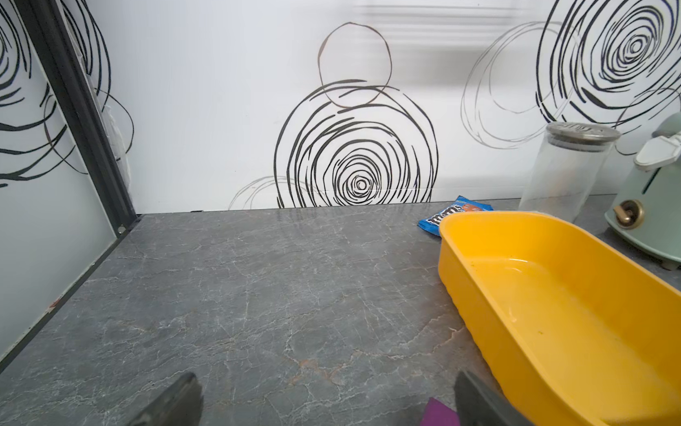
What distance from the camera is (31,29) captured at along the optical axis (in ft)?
1.10

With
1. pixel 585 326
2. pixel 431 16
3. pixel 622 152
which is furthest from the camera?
pixel 622 152

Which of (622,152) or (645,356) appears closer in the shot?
(645,356)

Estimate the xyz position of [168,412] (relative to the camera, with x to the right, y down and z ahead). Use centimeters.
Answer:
(-4.7, 5.1, 7.1)

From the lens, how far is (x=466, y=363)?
0.807ft

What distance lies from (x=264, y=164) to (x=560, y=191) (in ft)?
1.44

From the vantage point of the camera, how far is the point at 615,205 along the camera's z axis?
42.5 centimetres

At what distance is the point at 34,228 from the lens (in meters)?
0.32

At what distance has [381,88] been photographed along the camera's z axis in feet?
1.57

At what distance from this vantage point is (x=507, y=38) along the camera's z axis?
470 mm

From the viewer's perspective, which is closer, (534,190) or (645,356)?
(645,356)

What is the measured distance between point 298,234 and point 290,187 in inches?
5.32

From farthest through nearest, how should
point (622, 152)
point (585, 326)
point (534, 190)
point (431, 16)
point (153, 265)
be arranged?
point (622, 152)
point (431, 16)
point (534, 190)
point (153, 265)
point (585, 326)

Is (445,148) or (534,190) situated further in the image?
(445,148)

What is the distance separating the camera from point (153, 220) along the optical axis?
430mm

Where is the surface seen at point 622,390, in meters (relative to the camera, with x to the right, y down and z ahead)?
(0.228, 0.135, 0.230)

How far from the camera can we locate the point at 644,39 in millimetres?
495

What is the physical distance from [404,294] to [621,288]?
7.95 inches

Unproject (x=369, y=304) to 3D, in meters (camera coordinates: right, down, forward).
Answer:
(0.031, 0.094, 0.299)

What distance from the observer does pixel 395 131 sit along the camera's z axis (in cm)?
51.1

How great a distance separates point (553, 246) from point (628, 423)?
17.7 centimetres

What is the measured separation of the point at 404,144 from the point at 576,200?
26.4 centimetres

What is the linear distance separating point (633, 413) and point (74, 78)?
695 millimetres
